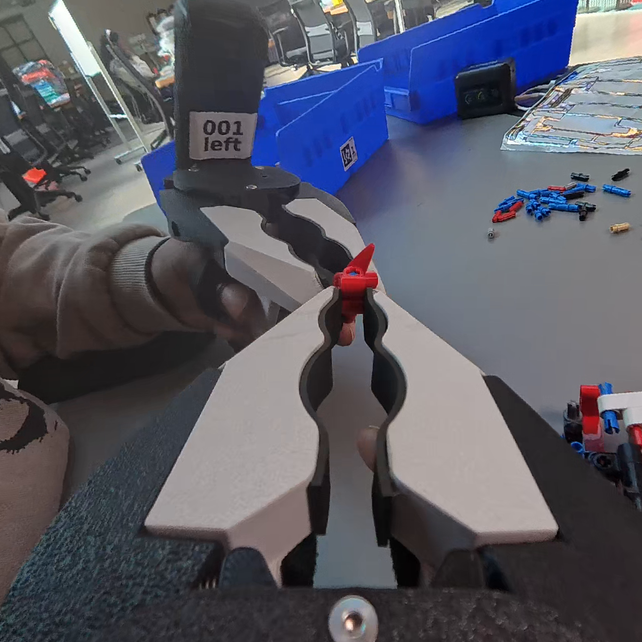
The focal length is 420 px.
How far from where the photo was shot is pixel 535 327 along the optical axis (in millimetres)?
249

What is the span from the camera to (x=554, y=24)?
59.9 cm

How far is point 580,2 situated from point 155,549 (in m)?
6.238

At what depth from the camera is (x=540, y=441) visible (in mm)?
75

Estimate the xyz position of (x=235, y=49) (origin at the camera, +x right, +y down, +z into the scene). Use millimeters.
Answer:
(-43, -139, 223)

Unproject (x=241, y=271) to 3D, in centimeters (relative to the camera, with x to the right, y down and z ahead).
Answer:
(-3.3, -2.1, 18.5)

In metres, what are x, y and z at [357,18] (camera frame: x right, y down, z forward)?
(0.300, -2.322, 3.277)

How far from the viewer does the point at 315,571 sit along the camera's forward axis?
0.183 metres

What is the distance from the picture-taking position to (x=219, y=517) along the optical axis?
0.066 m

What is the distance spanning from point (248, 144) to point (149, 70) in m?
3.860

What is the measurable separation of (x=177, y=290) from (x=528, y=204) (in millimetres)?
295

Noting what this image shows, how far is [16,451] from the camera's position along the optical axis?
263 mm

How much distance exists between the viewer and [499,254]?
1.046ft

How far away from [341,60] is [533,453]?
16.402ft

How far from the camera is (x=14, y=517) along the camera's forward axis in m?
0.237

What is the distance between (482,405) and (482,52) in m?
0.680

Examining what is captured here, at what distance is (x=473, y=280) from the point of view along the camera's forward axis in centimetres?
30.6
